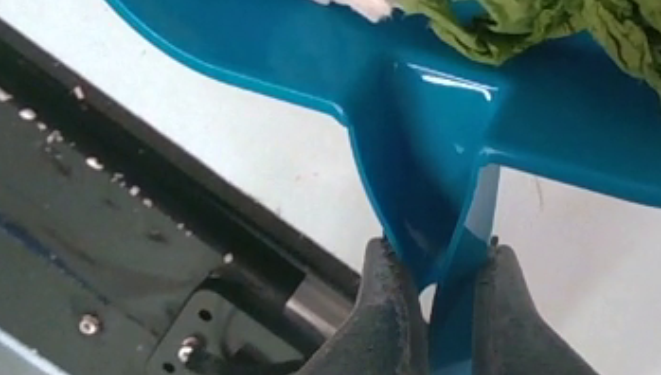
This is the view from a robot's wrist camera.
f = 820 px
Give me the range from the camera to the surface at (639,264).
Depth: 0.291 metres.
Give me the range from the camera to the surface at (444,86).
Depth: 0.111 metres.
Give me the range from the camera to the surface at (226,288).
Depth: 0.362 metres.
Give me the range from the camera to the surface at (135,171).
Depth: 0.356 metres.
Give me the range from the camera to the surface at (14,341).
Depth: 0.423 metres.
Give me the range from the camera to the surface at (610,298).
Depth: 0.302 metres.
